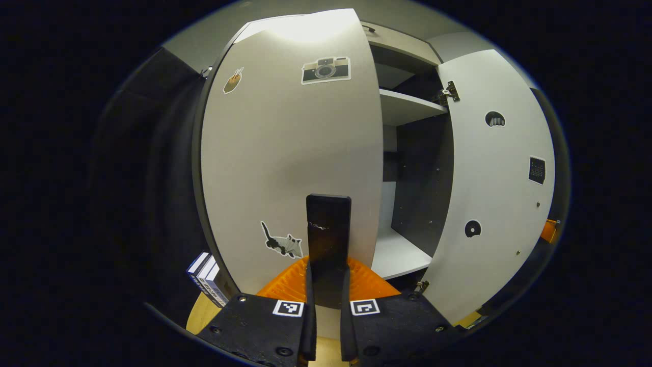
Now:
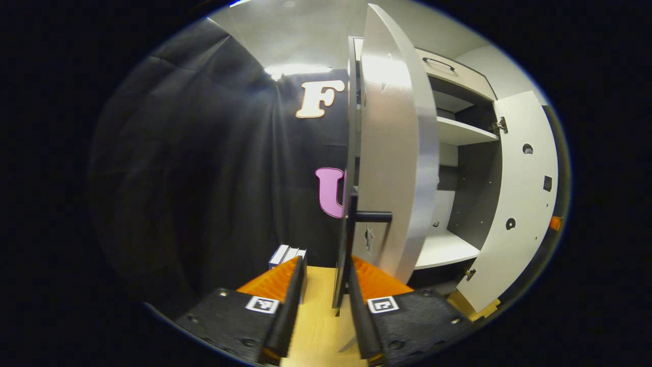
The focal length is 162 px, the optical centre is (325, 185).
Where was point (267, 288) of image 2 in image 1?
on the gripper
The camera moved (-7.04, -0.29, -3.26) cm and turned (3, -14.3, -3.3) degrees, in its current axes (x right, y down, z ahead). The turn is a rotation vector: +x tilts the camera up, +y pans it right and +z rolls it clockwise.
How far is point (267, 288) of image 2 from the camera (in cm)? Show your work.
Same point in image 1: it moves with the camera, so can't triangulate
Depth ≈ 7.2 cm
